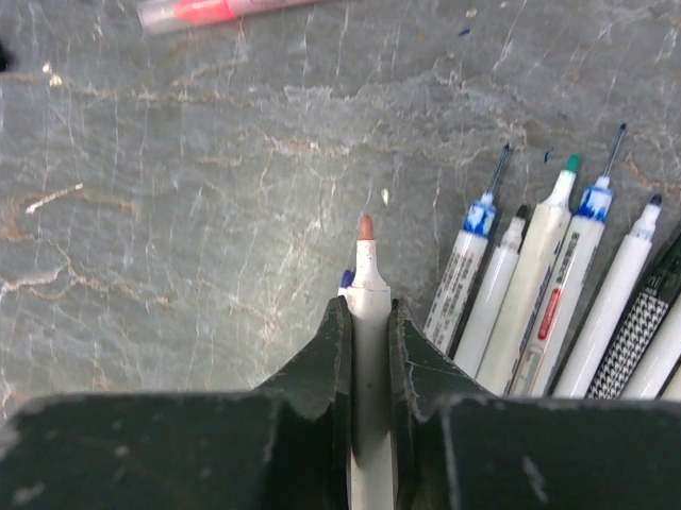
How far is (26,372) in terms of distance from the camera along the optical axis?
232mm

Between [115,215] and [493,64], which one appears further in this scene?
[115,215]

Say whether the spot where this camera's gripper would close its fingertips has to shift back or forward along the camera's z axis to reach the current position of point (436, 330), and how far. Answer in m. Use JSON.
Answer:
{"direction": "forward", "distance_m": 0.019}

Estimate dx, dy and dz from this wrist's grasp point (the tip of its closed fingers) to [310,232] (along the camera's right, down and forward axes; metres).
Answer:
(-0.023, -0.026, 0.039)

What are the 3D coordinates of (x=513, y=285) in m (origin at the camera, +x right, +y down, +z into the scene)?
(0.062, 0.011, 0.160)

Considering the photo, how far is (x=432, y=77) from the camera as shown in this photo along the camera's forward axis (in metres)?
0.172

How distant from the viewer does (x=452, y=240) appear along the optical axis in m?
0.172

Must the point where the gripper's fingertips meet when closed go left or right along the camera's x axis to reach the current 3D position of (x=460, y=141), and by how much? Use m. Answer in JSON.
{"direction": "right", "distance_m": 0.034}

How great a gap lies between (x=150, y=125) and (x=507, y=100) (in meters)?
0.149

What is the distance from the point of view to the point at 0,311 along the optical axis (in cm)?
23.4

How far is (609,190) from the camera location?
14.9 centimetres

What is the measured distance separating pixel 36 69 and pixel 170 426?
0.808 ft

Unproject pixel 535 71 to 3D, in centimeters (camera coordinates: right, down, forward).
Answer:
(7.1, -6.7, 16.1)

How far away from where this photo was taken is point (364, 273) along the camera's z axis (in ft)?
0.424

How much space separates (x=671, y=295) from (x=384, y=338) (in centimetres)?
10.5

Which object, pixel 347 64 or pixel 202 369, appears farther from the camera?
pixel 202 369

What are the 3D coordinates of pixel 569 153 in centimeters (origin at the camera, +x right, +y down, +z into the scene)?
(8.3, -3.7, 15.9)

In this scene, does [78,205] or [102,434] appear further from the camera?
[78,205]

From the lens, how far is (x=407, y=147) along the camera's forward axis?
17.6 centimetres

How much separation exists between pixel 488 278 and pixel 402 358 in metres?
0.083

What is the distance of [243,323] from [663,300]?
16.0cm

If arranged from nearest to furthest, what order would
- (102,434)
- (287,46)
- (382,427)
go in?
(102,434) → (382,427) → (287,46)

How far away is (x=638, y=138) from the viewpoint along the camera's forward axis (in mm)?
152

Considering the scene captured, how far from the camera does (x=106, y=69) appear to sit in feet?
0.694

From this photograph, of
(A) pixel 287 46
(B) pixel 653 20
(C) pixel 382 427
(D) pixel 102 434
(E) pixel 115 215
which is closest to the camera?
(D) pixel 102 434

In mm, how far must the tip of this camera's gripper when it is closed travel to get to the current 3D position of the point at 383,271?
33
